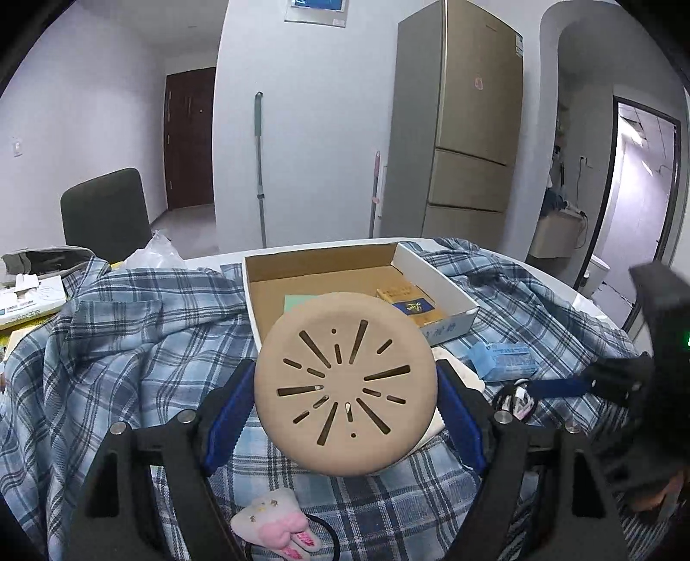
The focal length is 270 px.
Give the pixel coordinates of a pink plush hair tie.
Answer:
(280,527)

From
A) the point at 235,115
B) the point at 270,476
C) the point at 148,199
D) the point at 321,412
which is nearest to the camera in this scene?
the point at 321,412

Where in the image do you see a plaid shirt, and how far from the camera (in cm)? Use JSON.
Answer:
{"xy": [129, 345], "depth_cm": 20.0}

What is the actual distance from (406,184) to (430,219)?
25.1 cm

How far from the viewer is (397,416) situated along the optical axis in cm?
9.3

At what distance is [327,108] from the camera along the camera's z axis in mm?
1126

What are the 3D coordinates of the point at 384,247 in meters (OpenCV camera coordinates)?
(0.063, -0.068, 0.408)

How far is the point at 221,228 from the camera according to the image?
1.30m

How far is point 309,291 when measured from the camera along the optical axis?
0.34 metres

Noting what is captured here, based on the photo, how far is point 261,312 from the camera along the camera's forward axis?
0.29 meters

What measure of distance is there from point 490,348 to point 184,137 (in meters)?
4.16

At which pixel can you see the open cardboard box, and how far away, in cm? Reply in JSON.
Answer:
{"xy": [444, 328], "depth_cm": 26.3}

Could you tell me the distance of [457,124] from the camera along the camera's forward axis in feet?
2.85

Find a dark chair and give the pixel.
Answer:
[103, 216]

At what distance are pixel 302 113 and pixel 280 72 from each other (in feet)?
0.87

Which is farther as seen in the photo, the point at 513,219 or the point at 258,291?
the point at 513,219

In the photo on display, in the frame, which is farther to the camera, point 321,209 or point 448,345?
point 321,209

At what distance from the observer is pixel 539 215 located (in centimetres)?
142.1

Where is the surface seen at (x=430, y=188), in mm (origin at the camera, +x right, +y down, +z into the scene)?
(363, -435, 1025)

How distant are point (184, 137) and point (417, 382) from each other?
4.17 m

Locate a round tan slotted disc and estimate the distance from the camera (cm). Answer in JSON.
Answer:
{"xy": [345, 384], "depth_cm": 10.2}

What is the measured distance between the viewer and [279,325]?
11.2 cm
